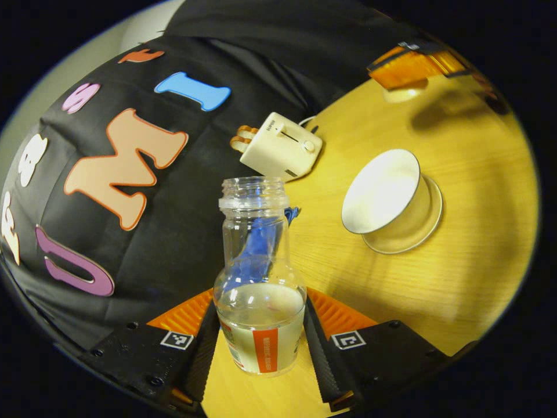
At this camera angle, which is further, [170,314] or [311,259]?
[311,259]

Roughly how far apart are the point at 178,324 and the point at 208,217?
0.464 m

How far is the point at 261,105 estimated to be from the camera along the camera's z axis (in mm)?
578

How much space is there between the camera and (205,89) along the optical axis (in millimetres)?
491

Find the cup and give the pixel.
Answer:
(384, 194)

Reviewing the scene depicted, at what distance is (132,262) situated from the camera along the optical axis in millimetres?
394

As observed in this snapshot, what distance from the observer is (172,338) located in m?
0.057

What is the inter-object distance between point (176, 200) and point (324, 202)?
399mm

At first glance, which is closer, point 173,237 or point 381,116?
point 381,116

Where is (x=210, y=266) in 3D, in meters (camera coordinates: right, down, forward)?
(-0.204, 0.199, 0.509)

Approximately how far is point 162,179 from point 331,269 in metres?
0.494

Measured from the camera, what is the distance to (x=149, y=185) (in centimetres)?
43.0

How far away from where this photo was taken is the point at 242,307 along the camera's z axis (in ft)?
0.295

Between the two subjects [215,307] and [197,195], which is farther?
[197,195]

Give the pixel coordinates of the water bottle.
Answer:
(259,278)

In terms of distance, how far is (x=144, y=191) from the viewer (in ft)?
1.386

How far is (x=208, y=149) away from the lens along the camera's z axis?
51.0cm

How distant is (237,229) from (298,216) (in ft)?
0.947

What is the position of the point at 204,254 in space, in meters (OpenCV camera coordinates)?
(-0.217, 0.153, 0.503)
